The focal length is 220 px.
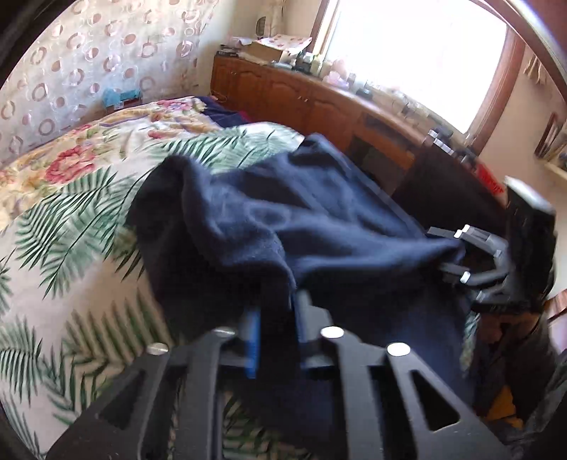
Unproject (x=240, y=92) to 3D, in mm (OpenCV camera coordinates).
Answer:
(-296, -1145, 1418)

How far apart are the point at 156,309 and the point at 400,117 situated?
148.4 centimetres

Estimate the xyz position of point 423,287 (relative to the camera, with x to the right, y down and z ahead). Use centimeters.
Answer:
(12.4, 4.1, 15.4)

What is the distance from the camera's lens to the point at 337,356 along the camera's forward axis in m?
0.07

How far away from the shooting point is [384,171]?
128.2 cm

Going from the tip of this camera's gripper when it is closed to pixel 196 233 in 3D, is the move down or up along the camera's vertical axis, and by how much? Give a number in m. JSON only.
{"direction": "up", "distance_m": 0.038}

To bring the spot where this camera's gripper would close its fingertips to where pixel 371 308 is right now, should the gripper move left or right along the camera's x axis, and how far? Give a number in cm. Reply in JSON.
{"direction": "right", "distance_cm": 6.7}

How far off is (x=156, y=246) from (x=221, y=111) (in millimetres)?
1063

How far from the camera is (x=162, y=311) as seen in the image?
0.13m

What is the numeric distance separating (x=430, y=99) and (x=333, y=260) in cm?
158.0

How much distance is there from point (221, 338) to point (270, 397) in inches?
2.70

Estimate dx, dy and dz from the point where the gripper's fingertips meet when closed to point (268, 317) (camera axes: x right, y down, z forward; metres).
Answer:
(-0.005, 0.005, -0.024)

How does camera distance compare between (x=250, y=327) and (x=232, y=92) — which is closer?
(x=250, y=327)

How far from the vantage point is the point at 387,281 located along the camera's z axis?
0.14 m

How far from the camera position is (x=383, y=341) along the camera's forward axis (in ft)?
0.42

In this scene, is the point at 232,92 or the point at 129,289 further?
the point at 232,92

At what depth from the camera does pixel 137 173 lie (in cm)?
19.9

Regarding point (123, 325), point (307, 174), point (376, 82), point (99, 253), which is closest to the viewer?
point (123, 325)

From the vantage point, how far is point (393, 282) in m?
0.14

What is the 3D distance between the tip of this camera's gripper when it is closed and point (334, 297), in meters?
0.04

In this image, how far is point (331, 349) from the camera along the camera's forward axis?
0.230ft

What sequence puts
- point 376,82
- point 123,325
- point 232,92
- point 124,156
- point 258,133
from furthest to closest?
point 232,92 → point 376,82 → point 124,156 → point 258,133 → point 123,325

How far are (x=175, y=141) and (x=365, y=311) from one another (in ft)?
0.96

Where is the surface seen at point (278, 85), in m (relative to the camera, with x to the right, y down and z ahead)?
(0.000, -1.009, 1.192)

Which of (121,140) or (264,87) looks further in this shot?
(264,87)

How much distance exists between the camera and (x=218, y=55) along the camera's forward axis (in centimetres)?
135.3

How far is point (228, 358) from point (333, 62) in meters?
1.61
